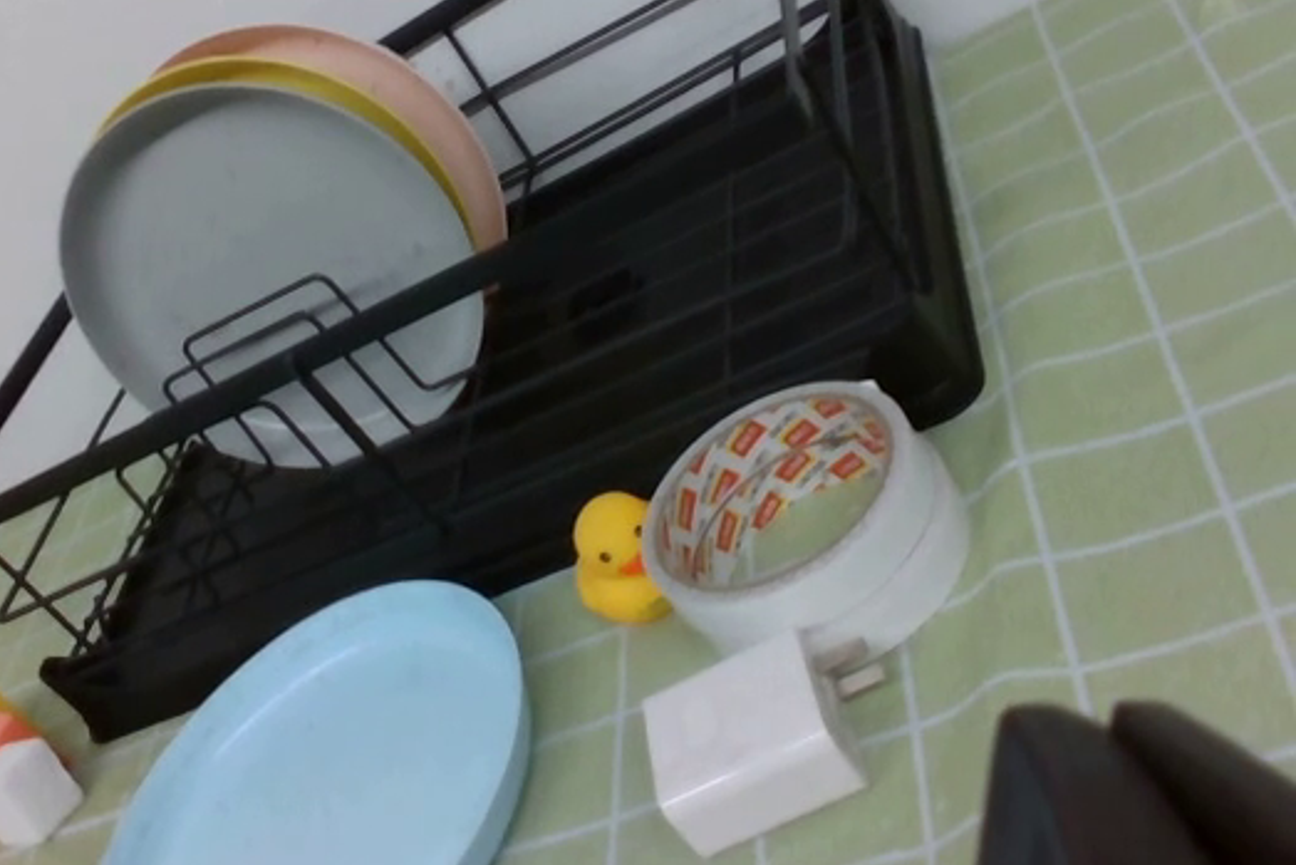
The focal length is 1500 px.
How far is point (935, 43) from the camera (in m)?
0.712
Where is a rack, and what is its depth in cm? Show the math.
Position in the image: (732, 236)
Opposite edges: (3, 621), (926, 68)
Size in the image = sqrt((926 - 3)^2 + (621 - 68)^2) = 1076 px
Actual size: about 47.8 cm
Depth = focal length * actual size / size in the image = 1500 * 47.8 / 1076 = 66.6 cm
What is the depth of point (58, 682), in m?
0.650
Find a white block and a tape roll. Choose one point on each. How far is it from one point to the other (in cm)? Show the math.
White block: pixel (747, 739), depth: about 41.4 cm
Tape roll: pixel (809, 516), depth: about 51.1 cm
Difference across the image: about 6.6 cm
Depth difference = 51.1 - 41.4 = 9.7 cm
Total distance = sqrt(difference across the image^2 + depth difference^2) = sqrt(6.6^2 + 9.7^2) = 11.7 cm
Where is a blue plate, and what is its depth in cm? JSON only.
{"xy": [323, 814], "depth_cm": 51.8}
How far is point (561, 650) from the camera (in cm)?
51.3
